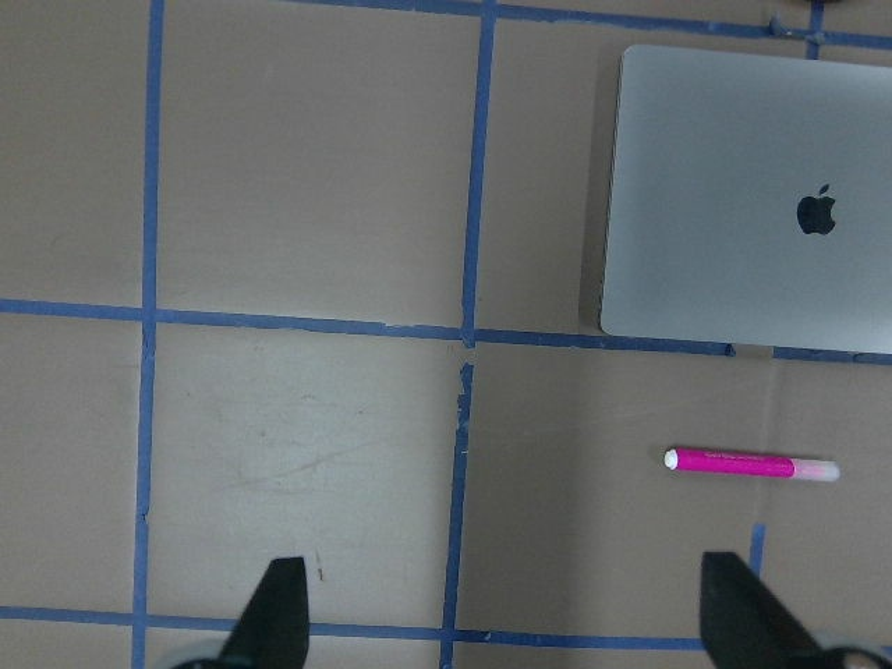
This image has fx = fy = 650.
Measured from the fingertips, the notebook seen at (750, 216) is 0.412 meters away.
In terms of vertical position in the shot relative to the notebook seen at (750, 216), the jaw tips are further down.
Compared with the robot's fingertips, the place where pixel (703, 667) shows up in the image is lower.
